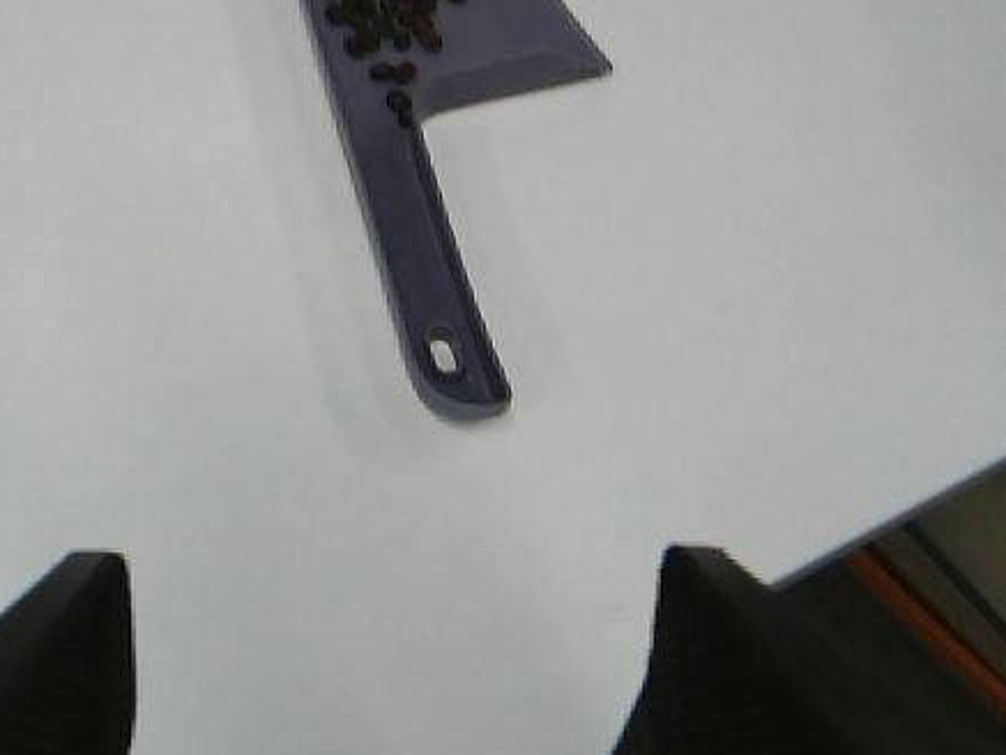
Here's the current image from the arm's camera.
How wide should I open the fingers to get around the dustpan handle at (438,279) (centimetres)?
3.0

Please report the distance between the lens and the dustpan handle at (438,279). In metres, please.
0.418

